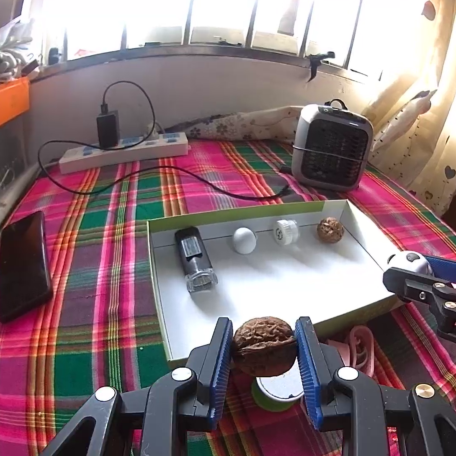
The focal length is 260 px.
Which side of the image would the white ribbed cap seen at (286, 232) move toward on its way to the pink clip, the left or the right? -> right
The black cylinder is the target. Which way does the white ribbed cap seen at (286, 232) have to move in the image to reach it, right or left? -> left
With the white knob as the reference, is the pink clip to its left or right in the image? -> right
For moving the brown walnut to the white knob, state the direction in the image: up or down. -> up
